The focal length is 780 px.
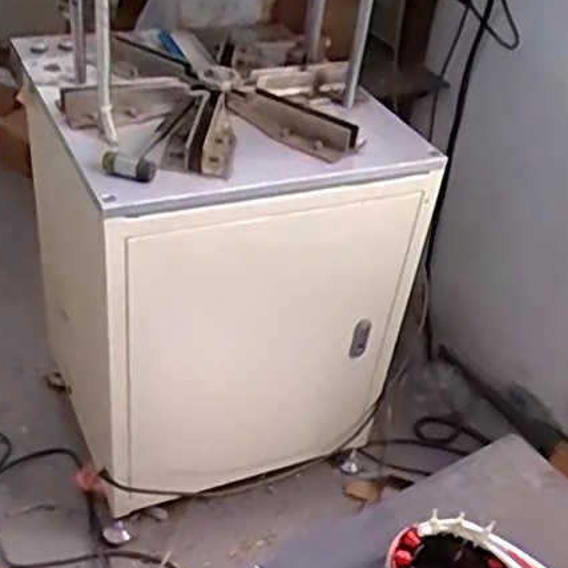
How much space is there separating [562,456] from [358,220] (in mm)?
546

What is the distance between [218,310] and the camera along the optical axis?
123.3 centimetres

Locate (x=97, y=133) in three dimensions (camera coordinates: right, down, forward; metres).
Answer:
(-0.264, -0.212, 1.107)

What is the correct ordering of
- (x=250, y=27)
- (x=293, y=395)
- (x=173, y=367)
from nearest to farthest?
(x=173, y=367)
(x=293, y=395)
(x=250, y=27)

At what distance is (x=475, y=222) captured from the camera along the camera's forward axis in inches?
74.12

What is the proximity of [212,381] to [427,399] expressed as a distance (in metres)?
0.710

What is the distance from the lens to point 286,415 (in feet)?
4.659

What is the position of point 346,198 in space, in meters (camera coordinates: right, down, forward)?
(0.094, -0.127, 1.194)

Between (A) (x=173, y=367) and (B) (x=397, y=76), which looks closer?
(A) (x=173, y=367)

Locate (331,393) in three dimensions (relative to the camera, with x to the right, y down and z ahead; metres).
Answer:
(0.088, 0.202, 1.433)

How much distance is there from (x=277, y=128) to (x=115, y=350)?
1.444 feet

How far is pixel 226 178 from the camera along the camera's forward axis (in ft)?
3.594

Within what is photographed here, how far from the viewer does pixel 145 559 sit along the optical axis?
1.414 meters

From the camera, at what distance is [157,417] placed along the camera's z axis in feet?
4.272

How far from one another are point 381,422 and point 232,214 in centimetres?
73.1

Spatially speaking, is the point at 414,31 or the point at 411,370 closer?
the point at 414,31

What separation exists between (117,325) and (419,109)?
1012 mm

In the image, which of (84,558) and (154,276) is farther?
(84,558)

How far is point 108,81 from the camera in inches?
44.19

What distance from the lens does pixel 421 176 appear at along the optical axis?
1221 millimetres

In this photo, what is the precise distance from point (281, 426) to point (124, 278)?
19.04 inches

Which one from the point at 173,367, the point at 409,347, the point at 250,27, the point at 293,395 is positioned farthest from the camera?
the point at 409,347

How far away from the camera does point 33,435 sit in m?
1.721
